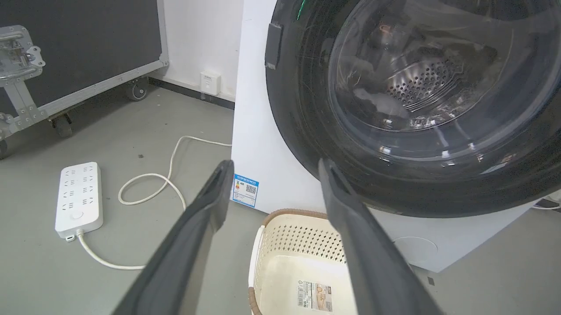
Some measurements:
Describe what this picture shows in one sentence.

A two-fingered gripper is held above a cream basket on a grey floor, in front of a white front-loading washing machine, with a white power strip and a black wheeled case to the left.

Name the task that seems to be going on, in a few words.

Probably doing laundry.

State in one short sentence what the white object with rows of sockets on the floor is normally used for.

It is used to plug several electrical devices into one power source.

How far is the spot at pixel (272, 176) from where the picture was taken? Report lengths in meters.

approx. 0.523 meters

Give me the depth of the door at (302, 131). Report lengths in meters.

approx. 0.392 meters

